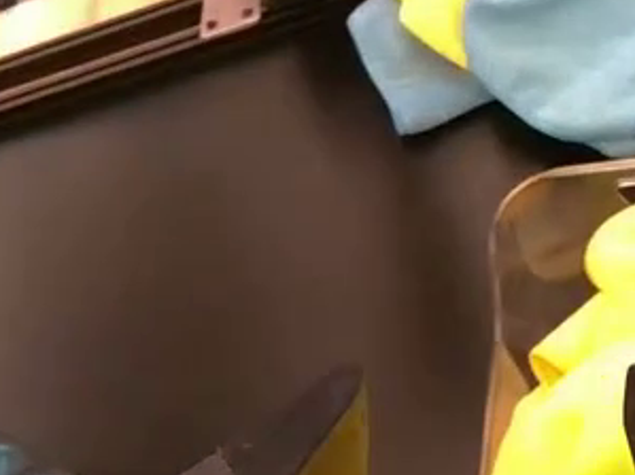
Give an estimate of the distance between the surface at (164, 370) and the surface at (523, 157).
About 0.250 m.
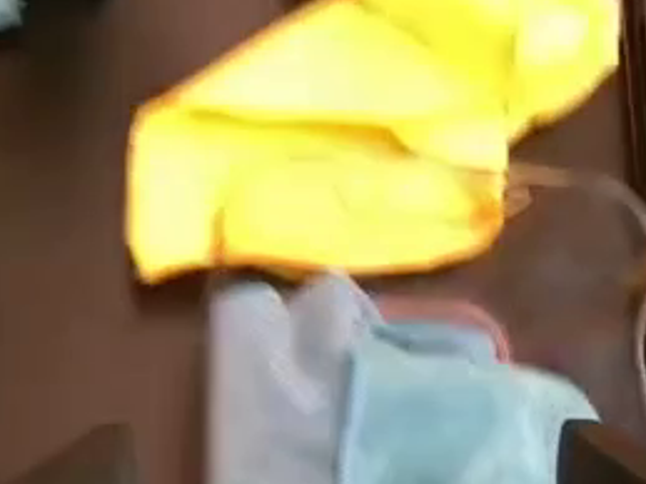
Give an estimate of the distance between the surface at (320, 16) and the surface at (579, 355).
About 0.217 m.
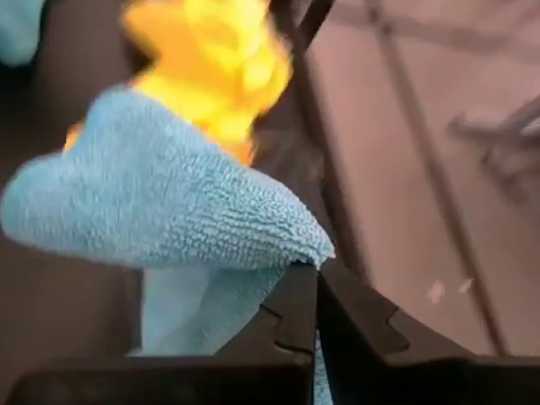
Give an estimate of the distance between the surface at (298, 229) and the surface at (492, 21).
About 3.125 m.
